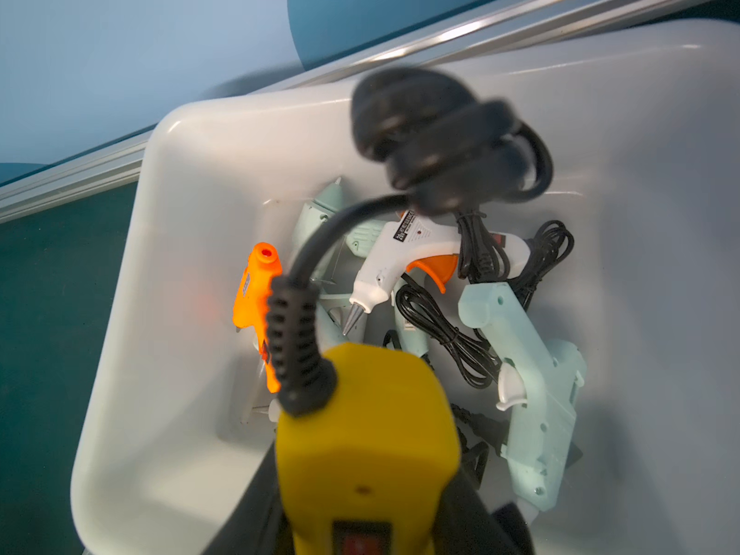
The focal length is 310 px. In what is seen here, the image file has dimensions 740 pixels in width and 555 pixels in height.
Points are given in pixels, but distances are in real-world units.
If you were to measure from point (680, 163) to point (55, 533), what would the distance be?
26.92 inches

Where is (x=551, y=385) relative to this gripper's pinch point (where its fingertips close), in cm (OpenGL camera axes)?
(11.5, -1.4, -10.9)

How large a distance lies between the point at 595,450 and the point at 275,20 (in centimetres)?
37.2

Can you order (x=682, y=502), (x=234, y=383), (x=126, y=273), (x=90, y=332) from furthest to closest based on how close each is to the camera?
(x=90, y=332), (x=234, y=383), (x=126, y=273), (x=682, y=502)

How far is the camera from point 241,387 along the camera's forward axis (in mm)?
318

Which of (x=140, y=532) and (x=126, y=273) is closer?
(x=140, y=532)

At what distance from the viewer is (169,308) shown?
25.7 cm

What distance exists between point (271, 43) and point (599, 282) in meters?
0.308

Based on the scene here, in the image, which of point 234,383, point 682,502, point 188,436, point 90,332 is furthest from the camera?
point 90,332

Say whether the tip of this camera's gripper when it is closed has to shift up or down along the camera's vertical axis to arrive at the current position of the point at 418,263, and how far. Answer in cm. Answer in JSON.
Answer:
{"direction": "up", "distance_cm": 5.9}

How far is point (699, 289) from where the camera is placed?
0.177 metres

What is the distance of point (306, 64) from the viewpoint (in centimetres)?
26.0

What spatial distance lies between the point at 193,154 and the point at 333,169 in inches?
4.80

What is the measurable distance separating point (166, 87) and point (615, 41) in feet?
1.114

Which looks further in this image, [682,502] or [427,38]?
[427,38]

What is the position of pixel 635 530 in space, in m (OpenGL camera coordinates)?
(0.161, -0.145, -0.211)

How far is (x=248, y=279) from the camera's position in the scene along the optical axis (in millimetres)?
253

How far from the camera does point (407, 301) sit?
246mm

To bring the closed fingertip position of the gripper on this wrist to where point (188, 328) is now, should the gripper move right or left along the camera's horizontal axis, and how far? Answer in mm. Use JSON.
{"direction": "left", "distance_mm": 165}

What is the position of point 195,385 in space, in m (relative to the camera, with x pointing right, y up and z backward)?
(-0.166, -0.094, -0.284)

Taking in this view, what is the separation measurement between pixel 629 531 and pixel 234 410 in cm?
31.9

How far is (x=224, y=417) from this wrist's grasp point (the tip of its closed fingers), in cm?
27.4

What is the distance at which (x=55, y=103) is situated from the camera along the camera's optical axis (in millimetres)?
292

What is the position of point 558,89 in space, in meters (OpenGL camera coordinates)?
(0.107, 0.101, -0.185)

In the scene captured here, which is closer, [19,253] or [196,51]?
[196,51]

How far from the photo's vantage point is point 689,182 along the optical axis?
0.186 m

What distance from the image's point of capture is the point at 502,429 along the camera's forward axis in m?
0.242
